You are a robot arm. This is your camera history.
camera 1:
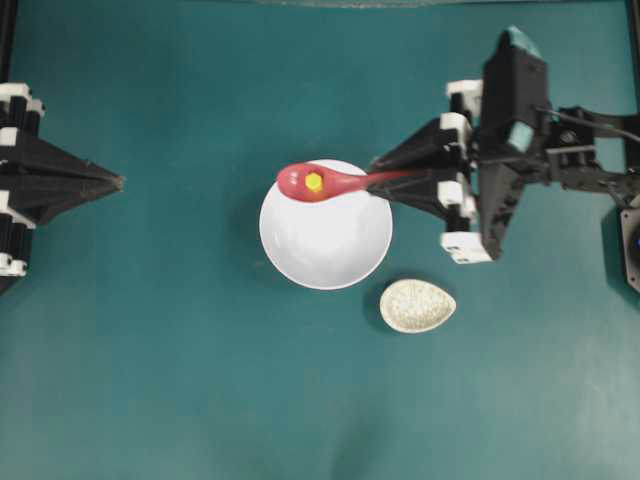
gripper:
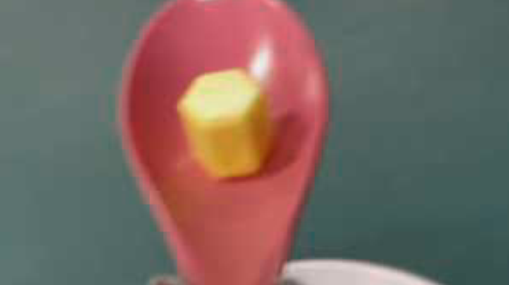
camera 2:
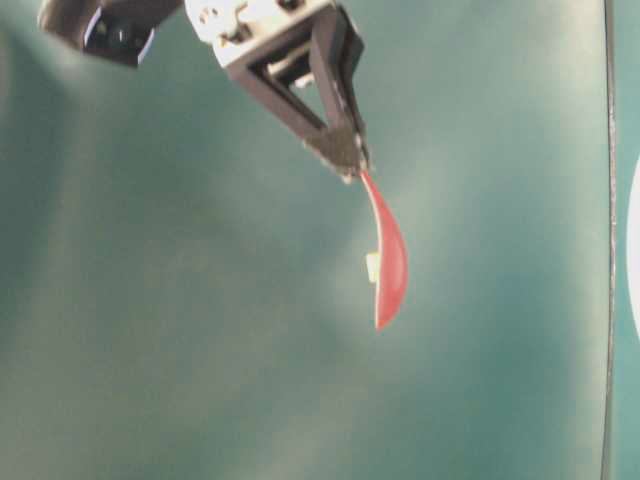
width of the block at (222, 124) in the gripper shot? About 0.6 inches.
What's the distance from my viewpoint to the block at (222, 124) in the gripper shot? About 7.4 inches.
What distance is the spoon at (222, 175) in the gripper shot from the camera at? About 7.8 inches.
